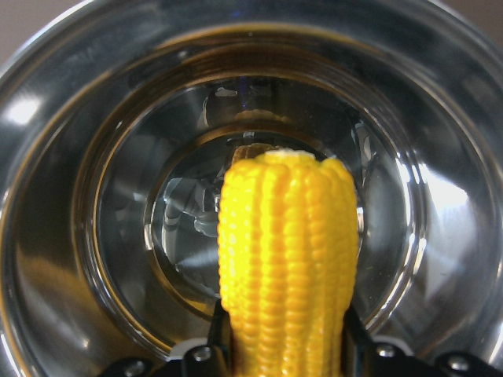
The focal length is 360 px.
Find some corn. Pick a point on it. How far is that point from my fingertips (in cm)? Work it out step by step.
Where the fingertips would meet: pixel (281, 320), depth ≈ 16.0 cm
Corn: pixel (288, 236), depth ≈ 12.5 cm
Forward = object depth − fingertip depth = 12.5 − 16.0 = -3.5 cm
Right of the fingertips ≈ 0.0 cm
Down from the fingertips ≈ -4.2 cm
Total distance = √(forward² + right² + down²) = √((-3.5)² + 0.0² + (-4.2)²) = 5.5 cm
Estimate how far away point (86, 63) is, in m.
0.117
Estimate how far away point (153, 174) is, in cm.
21.2
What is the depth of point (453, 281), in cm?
18.6
